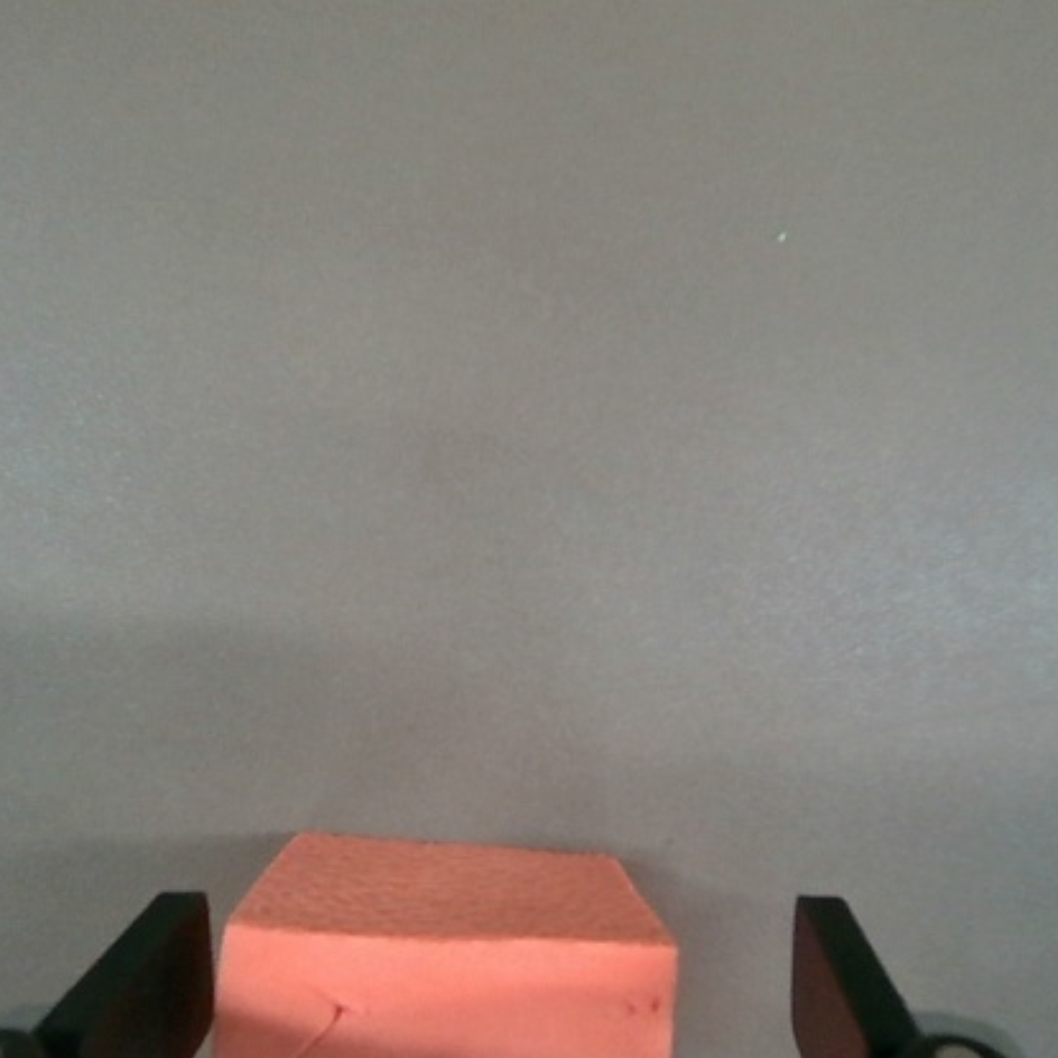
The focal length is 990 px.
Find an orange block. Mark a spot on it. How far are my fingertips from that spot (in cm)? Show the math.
Where the fingertips would meet: pixel (501, 953), depth ≈ 16.4 cm
Orange block: pixel (444, 1013), depth ≈ 12.7 cm
Ahead = object depth - fingertip depth = 12.7 - 16.4 = -3.7 cm
Right of the fingertips ≈ -0.5 cm
Down from the fingertips ≈ -0.6 cm
Straight-line distance = √(ahead² + right² + down²) = √((-3.7)² + (-0.5)² + (-0.6)²) = 3.8 cm
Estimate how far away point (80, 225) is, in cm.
18.3
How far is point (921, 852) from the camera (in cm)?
19.2
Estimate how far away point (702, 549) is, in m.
0.192
